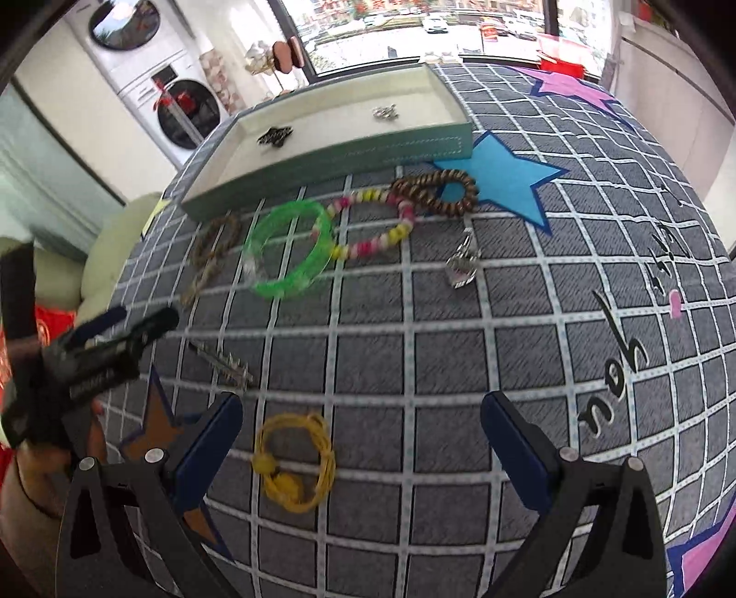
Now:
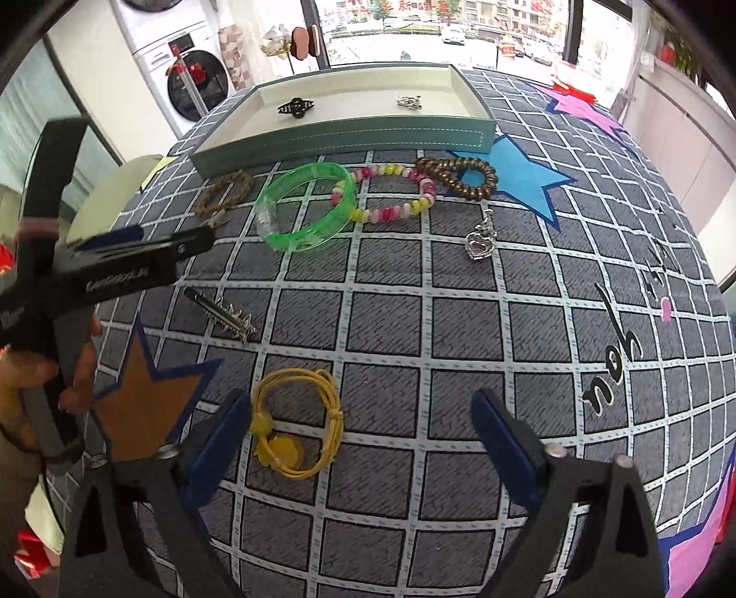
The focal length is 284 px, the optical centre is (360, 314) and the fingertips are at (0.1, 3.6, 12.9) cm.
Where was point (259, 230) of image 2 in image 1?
[247, 278]
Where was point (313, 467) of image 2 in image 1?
[312, 500]
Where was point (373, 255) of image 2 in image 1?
[355, 294]
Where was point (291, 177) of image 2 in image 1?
[272, 219]
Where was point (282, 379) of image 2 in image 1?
[279, 425]
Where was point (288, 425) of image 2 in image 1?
[289, 464]
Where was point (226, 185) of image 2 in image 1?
[216, 230]
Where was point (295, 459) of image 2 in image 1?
[296, 494]
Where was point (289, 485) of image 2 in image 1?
[295, 516]
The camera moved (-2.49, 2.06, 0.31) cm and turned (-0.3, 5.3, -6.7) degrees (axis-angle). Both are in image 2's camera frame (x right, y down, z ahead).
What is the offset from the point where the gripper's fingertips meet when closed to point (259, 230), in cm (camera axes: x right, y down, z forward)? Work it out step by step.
Same point in image 1: (247, 278)
Lens distortion: small
With the camera's turn undone = (247, 278) rotated by (0.3, -5.3, 6.7) degrees = (221, 260)
Parallax in x = 221 - 259 = -38 px
Pixels from centre = 221 - 360 = -139 px
Depth = (focal length * move right - pixels from centre * move ahead) / parallax = (284 * (-2.49) - (-139) * 0.31) / (-38) = (-707.16 - (-43.09)) / (-38) = -664.07 / (-38) = 17.5 cm
Right of the camera ~ -6.8 cm
Down from the camera ~ -5.6 cm
Offset = (right, down, depth) - fingertips = (-6.8, -5.6, 17.5) - (0.1, 3.6, 12.9) = (-6.9, -9.2, 4.6) cm
Would the fingertips close on that exact spot? no
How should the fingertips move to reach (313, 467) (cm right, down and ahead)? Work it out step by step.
Same point in image 1: (312, 500)
Lens distortion: too large to triangulate
Depth ~ 11.0 cm
Right of the camera ~ -2.1 cm
Down from the camera ~ 6.7 cm
Offset = (right, down, depth) - fingertips = (-2.1, 6.7, 11.0) - (0.1, 3.6, 12.9) = (-2.2, 3.1, -1.9) cm
Would the fingertips close on that exact spot? no
